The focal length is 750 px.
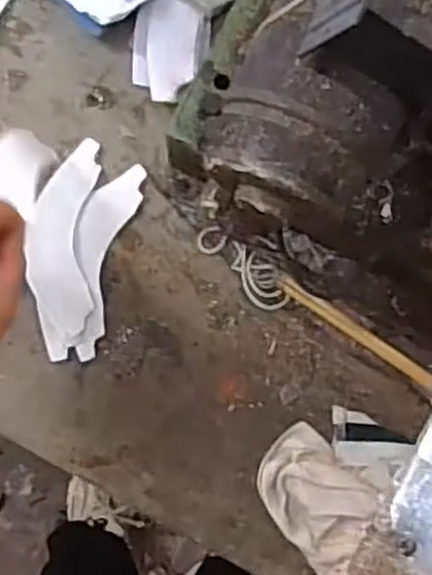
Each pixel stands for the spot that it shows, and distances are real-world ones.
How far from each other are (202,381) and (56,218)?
0.15 m

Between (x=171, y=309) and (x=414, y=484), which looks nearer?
(x=414, y=484)

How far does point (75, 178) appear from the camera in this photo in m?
0.52

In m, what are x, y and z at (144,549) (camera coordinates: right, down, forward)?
(-0.114, 0.421, 1.186)

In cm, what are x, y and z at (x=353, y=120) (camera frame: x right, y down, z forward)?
(6.7, -8.1, 36.9)

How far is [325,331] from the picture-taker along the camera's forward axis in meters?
0.52

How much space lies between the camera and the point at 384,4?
313 mm

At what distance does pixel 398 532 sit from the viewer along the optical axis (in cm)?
30.4

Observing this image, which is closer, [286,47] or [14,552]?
[286,47]

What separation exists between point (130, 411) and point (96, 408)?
23 mm

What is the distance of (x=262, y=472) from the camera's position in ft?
1.66

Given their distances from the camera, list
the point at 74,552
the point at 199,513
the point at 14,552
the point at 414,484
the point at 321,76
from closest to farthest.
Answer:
the point at 414,484 → the point at 321,76 → the point at 199,513 → the point at 74,552 → the point at 14,552

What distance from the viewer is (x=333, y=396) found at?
520mm

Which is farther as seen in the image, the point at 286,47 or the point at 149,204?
the point at 149,204

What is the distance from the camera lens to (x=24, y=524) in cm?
117.4

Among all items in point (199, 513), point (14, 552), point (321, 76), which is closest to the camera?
point (321, 76)

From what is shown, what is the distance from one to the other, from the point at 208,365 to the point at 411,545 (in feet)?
0.77

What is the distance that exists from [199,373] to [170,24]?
0.24 m

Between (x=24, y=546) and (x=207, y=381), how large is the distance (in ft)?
2.62

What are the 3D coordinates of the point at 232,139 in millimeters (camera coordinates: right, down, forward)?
(8, -73, 377)

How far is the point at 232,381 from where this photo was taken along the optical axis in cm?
51.6

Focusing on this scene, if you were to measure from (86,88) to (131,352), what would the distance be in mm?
188

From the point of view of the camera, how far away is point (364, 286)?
517 mm
